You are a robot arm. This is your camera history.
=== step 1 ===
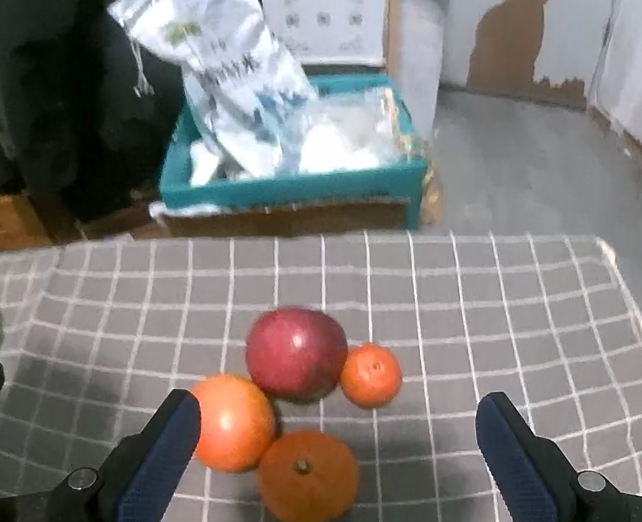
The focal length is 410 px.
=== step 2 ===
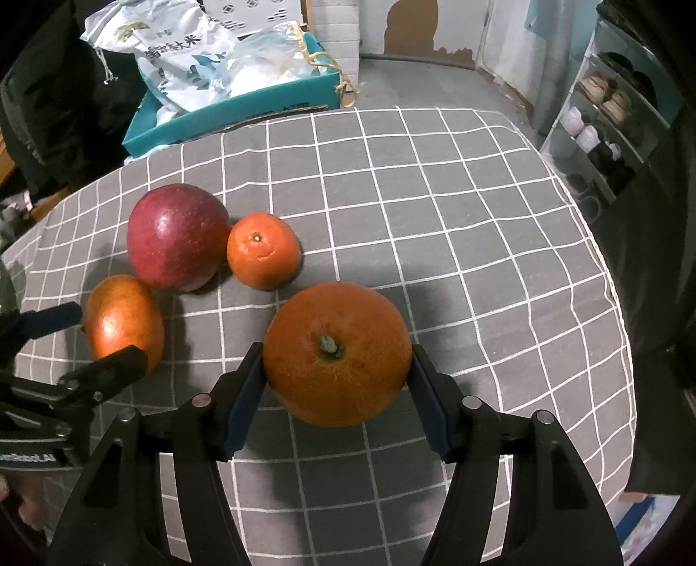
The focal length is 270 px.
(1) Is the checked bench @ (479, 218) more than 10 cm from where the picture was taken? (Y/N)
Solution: Y
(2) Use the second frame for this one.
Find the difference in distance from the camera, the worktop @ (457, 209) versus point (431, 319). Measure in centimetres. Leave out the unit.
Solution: 2.6
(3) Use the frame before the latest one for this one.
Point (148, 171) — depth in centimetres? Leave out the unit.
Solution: 89.8
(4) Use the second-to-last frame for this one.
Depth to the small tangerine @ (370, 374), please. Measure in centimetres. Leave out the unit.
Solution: 26.6
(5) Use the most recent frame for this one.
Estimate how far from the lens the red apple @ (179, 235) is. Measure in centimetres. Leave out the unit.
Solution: 11.8
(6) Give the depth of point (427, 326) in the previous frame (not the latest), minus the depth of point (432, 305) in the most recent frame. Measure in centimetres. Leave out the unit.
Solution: 16.8
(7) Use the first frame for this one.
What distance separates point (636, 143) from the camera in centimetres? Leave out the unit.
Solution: 120.9
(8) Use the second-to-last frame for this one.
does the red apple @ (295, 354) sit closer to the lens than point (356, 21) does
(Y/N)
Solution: Y
